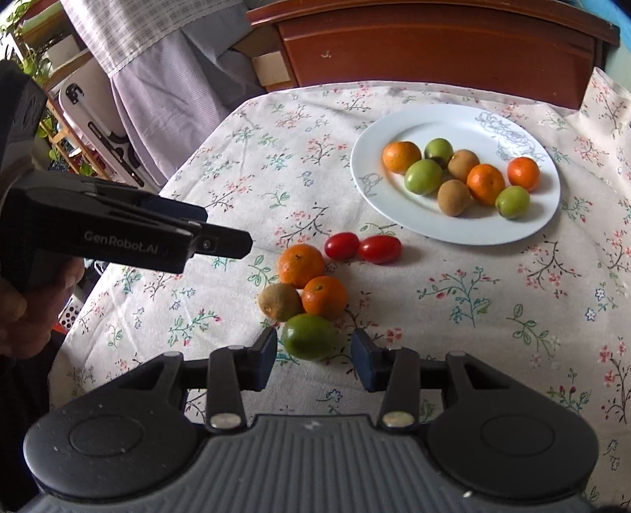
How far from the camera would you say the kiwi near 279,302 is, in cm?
In camera coordinates, the kiwi near 279,302 has a depth of 19.3 centimeters.

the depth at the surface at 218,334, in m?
The range from the camera to the surface at 218,334 is 0.215 meters.

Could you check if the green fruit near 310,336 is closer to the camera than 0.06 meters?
no

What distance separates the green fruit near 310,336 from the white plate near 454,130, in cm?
From the green fruit near 310,336 to the white plate near 454,130 it is 27.0 centimeters.

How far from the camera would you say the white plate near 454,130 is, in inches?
The estimated depth of the white plate near 454,130 from the camera is 10.6 inches.

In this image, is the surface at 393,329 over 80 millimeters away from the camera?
yes

